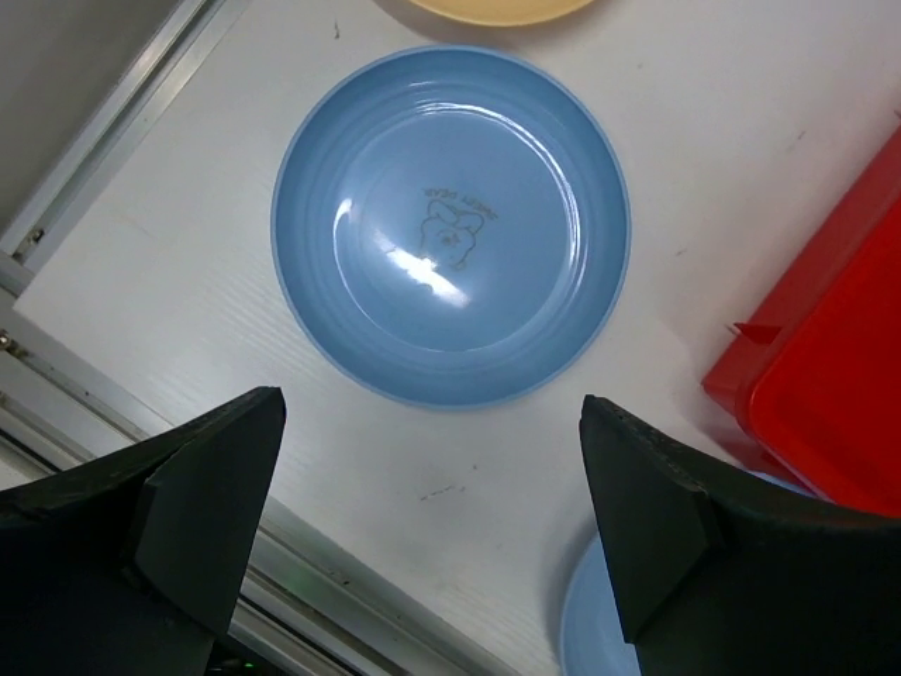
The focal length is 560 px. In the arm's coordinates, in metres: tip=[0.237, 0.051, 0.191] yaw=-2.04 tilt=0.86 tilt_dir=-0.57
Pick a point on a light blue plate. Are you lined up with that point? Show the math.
Light blue plate: at (452, 207)
Where the gripper would land, going straight down: (409, 362)
Error right in the image ≈ 0.025 m
Error up in the image ≈ 0.091 m
Image right, in the arm's axes = (cos(yaw), sin(yaw)) = (cos(-2.04), sin(-2.04)) = (-0.452, -0.892)
Image up, in the arm's axes = (-sin(yaw), cos(yaw)) = (0.892, -0.452)
Move = error right · image right + error up · image up = 0.025 · (-0.452, -0.892) + 0.091 · (0.892, -0.452) = (0.070, -0.063) m
Goal = tip + move = (0.237, 0.051) + (0.070, -0.063) = (0.307, -0.012) m
Length of the move = √(0.070² + (-0.063)²) = 0.094 m
Lined up (within 0.02 m)? 0.094 ≥ 0.02, so no
